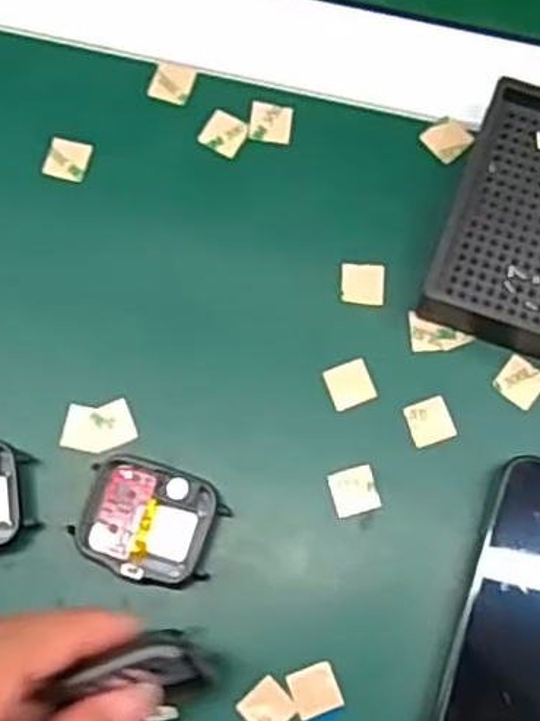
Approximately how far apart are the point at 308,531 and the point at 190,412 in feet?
0.20

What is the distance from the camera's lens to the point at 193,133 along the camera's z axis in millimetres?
365

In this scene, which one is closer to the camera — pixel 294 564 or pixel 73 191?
pixel 294 564

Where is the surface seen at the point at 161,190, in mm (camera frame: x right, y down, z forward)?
(-41, -65, 360)

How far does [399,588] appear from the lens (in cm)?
31.3

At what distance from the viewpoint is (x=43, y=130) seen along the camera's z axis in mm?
367

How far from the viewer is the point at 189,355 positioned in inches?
13.48

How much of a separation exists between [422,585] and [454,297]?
10.1 cm

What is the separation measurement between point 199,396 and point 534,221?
5.36 inches

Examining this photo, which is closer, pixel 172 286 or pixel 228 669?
pixel 228 669

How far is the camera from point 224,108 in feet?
1.20

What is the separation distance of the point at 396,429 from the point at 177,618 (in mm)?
100

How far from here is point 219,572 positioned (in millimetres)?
321

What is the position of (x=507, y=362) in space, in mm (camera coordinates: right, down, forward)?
(86, 1, 334)

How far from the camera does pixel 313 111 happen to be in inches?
14.40

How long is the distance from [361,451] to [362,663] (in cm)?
7.2

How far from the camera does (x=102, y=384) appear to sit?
34.1 centimetres

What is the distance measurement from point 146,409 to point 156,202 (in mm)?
81

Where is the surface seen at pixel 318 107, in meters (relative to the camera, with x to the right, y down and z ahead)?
(0.019, -0.098, 0.366)

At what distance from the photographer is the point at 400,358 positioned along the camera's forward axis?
0.34 m
